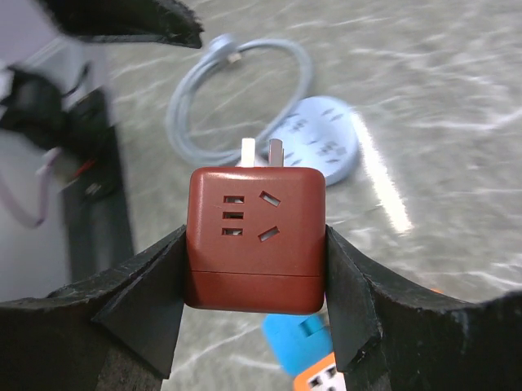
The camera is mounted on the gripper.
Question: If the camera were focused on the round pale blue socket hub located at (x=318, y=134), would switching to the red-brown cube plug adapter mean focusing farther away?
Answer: No.

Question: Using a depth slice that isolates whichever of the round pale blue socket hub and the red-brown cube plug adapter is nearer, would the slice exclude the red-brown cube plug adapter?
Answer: No.

